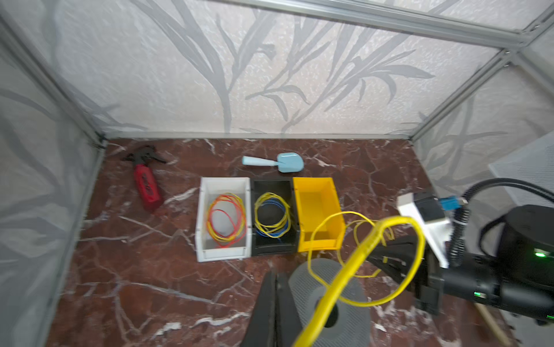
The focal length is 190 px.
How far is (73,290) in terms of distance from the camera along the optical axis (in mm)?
408

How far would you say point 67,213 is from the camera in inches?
19.76

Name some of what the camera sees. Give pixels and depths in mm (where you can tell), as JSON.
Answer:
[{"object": "black bin", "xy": [273, 186], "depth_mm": 547}, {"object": "white bin", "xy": [203, 222], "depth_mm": 465}, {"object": "yellow wire", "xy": [361, 255]}, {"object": "red spray bottle", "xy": [146, 186], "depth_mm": 492}]

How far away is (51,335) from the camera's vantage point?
372 mm

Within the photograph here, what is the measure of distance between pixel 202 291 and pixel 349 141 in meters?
0.672

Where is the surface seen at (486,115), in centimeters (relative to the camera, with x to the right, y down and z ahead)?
(69.8, -17.8, 64.1)

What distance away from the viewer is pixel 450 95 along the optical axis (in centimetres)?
71.4

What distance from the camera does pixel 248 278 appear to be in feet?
1.570

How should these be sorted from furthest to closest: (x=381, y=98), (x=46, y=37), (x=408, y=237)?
(x=381, y=98)
(x=46, y=37)
(x=408, y=237)

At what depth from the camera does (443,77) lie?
0.641m

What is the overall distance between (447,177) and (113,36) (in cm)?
111.3

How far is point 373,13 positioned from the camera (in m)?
0.420

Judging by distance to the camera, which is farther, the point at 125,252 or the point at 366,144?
the point at 366,144

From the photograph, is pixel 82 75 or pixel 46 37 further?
pixel 82 75

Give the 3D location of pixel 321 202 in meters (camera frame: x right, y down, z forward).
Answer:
(0.144, 0.088, 0.610)

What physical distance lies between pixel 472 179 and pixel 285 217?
689 mm

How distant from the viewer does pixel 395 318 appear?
0.500 m

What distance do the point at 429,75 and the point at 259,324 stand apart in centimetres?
82.8
